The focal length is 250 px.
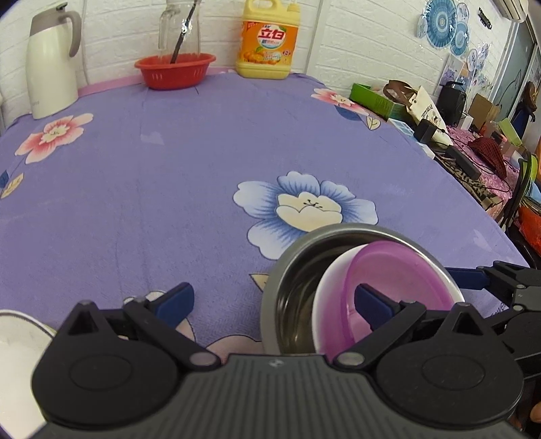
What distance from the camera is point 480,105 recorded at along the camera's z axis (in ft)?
3.962

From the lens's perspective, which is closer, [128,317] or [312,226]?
[128,317]

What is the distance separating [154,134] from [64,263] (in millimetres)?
217

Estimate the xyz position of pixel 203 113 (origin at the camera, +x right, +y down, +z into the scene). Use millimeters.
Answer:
(-121, -179, 367)

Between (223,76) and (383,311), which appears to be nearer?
(383,311)

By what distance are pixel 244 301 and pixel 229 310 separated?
1.3 centimetres

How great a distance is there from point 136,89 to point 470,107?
77.93 inches

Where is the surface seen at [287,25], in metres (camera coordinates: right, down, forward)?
(0.022, -0.492, 0.482)

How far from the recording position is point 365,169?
322 millimetres

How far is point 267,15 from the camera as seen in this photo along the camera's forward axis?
0.450 metres

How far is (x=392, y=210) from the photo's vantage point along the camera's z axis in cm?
27.0

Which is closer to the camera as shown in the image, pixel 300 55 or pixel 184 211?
pixel 184 211

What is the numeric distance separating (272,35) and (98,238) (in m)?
0.586

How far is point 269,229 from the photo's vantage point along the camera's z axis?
0.219 metres

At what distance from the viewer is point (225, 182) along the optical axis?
25.2 centimetres

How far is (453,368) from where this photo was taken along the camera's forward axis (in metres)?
0.046

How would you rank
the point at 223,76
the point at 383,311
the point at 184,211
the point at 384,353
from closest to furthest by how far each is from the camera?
the point at 384,353
the point at 383,311
the point at 184,211
the point at 223,76

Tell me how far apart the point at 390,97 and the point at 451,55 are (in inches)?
27.87

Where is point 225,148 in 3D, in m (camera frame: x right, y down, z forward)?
(-0.067, -0.094, 0.298)

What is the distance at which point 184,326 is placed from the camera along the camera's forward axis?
14.7cm

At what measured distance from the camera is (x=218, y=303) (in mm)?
164

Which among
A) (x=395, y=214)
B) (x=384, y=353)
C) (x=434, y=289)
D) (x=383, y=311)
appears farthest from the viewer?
(x=395, y=214)

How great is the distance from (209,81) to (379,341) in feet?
1.972
